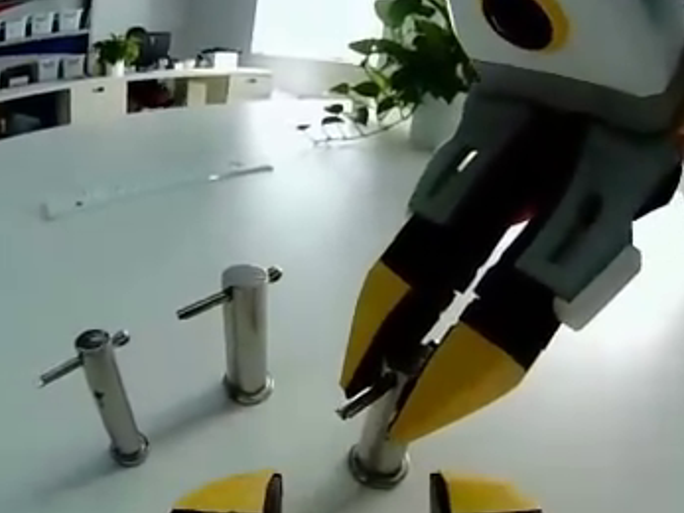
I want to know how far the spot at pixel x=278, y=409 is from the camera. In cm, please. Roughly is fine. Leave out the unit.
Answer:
19
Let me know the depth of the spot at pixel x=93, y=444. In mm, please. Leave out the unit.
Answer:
149
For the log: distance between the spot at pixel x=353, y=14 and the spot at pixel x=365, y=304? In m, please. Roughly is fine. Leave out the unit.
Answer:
3.56
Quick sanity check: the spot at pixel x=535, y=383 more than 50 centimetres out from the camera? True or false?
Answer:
False.
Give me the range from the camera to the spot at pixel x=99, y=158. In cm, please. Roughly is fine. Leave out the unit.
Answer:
54
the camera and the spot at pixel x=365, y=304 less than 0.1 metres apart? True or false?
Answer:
False.
